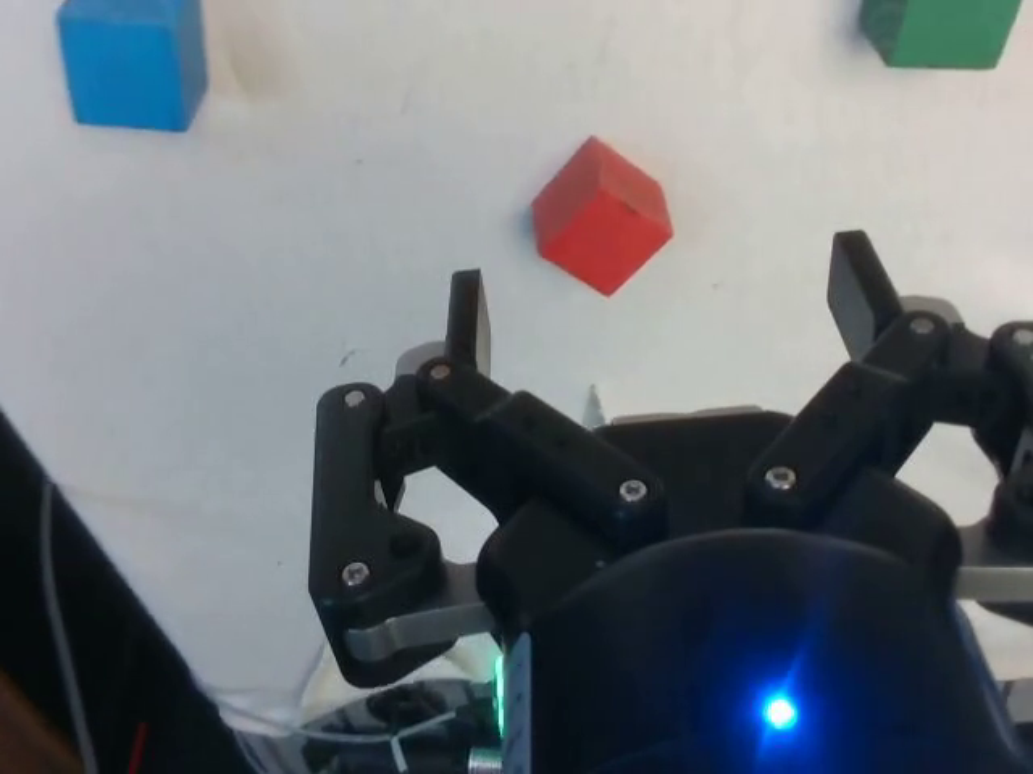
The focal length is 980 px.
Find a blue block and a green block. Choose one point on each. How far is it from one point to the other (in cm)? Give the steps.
Blue block: pixel (134, 52), depth ≈ 41.6 cm
Green block: pixel (915, 33), depth ≈ 41.9 cm
Difference across the image ≈ 32.9 cm
Depth difference = 41.9 - 41.6 = 0.3 cm
Total distance = sqrt(difference across the image^2 + depth difference^2) = sqrt(32.9^2 + 0.3^2) = 32.9 cm
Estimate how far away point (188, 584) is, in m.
0.751
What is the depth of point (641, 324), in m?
0.588
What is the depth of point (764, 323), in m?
0.589
